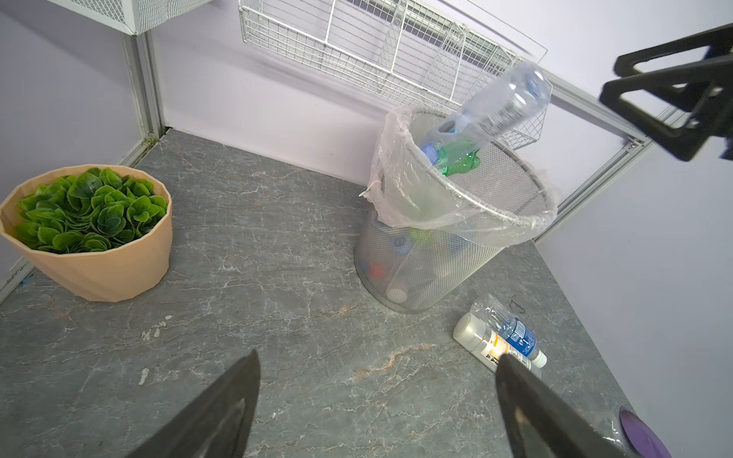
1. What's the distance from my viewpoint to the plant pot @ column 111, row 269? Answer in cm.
28.8
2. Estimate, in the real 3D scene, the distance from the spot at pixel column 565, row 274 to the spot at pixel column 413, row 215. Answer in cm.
79.8
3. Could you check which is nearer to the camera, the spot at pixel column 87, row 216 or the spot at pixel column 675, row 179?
spot at pixel column 87, row 216
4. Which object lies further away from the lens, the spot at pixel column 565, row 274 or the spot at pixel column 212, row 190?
spot at pixel column 565, row 274
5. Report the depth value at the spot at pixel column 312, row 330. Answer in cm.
42.1
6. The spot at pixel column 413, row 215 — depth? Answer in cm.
34.9
